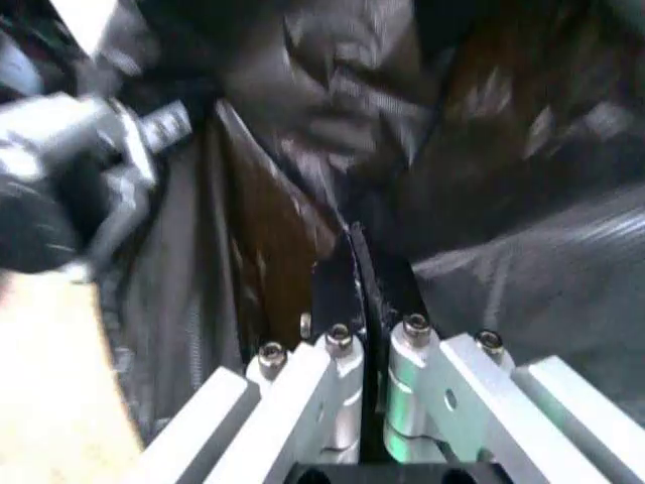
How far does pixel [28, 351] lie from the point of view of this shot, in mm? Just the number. 535
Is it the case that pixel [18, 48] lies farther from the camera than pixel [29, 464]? Yep.
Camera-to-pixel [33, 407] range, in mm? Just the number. 491
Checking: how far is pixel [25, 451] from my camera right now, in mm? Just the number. 473
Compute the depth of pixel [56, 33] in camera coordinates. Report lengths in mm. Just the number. 696
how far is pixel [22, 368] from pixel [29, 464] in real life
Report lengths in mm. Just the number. 123
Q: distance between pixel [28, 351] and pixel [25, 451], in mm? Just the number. 123
